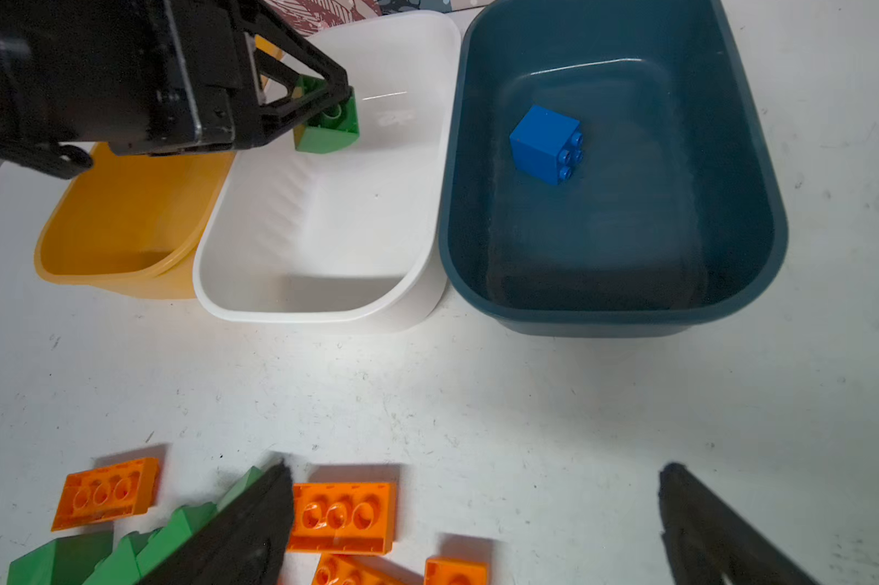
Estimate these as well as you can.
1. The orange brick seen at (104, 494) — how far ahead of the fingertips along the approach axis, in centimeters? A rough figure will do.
10
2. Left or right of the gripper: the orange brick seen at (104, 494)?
left
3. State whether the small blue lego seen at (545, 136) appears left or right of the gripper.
right
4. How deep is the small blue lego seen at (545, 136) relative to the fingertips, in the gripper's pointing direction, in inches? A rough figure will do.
8
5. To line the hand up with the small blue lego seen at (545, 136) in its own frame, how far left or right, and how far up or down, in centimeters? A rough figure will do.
right: 5 and up: 5
